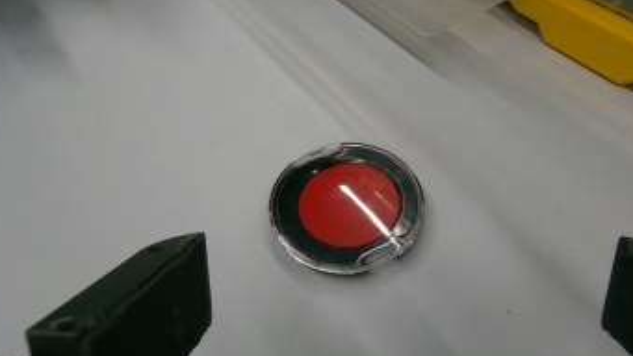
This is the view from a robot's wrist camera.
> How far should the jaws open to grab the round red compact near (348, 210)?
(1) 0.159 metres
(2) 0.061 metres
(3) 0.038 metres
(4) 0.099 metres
2
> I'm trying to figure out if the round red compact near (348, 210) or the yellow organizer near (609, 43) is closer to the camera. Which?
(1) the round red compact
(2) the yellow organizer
1
